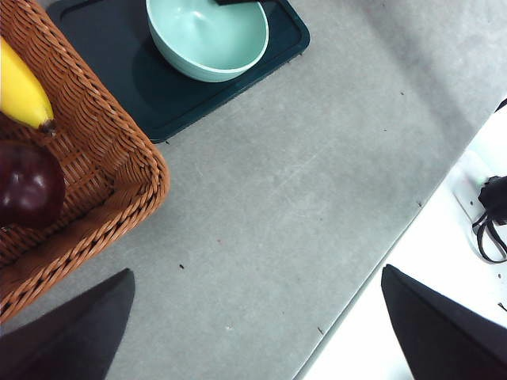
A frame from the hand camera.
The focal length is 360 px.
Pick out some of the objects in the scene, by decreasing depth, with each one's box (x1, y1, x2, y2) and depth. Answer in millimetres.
1. mint green bowl: [147, 0, 269, 82]; 400 mm
2. dark tray: [48, 0, 310, 142]; 363 mm
3. brown wicker basket: [0, 0, 170, 322]; 315 mm
4. yellow banana: [0, 37, 55, 135]; 272 mm
5. dark red apple: [0, 141, 65, 229]; 244 mm

